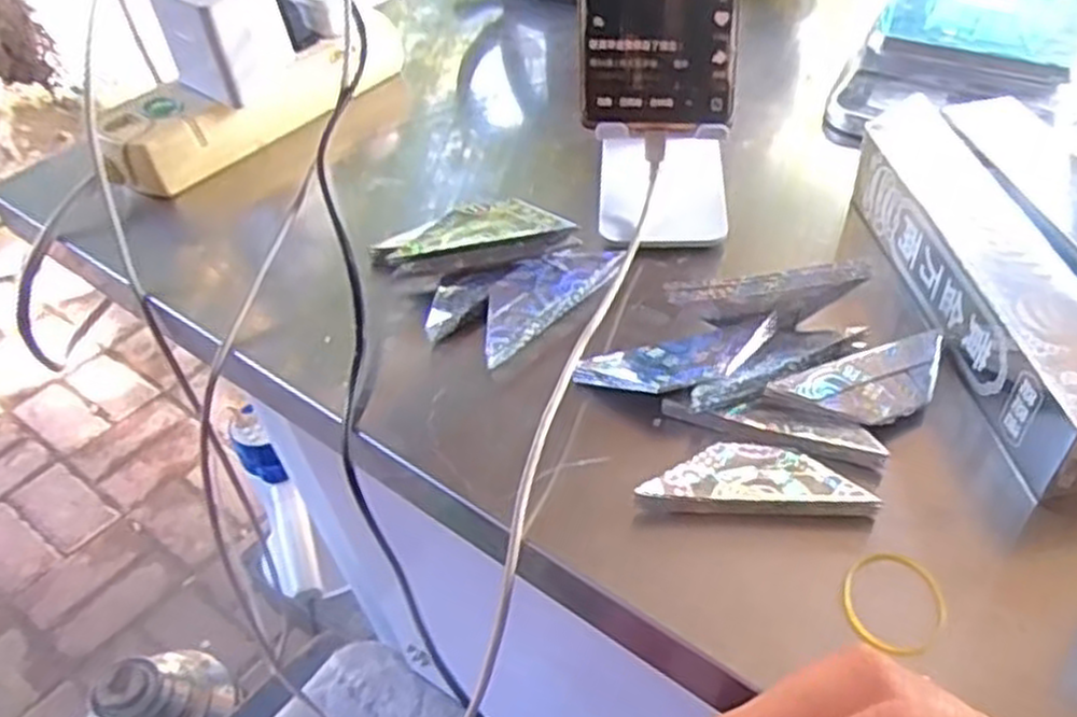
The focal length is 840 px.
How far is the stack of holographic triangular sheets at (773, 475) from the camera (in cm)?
32.0
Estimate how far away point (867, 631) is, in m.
0.288
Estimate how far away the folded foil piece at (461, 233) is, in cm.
40.0
